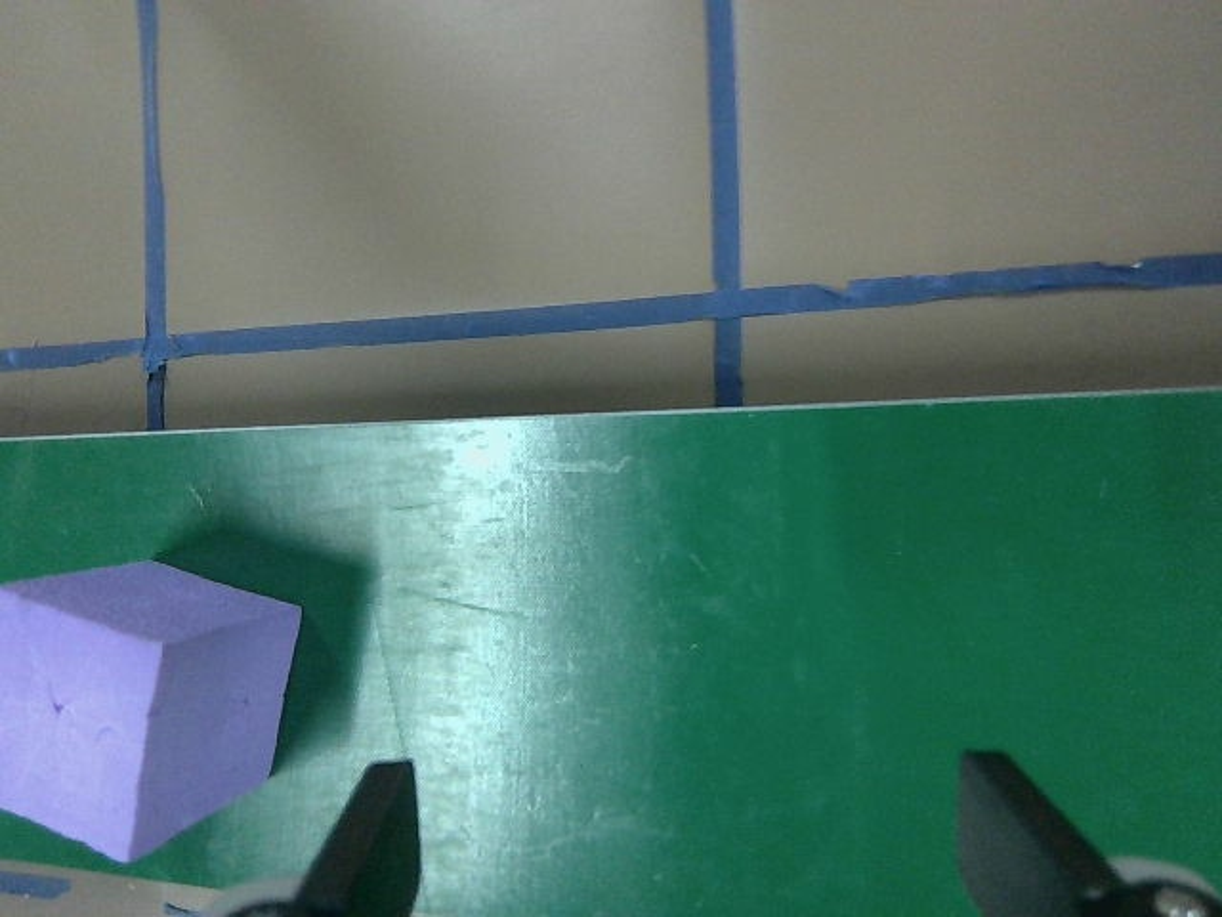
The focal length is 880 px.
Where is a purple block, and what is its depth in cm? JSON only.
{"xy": [142, 669], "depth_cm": 23.7}
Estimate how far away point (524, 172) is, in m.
0.332
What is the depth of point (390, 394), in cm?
34.8
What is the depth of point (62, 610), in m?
0.244
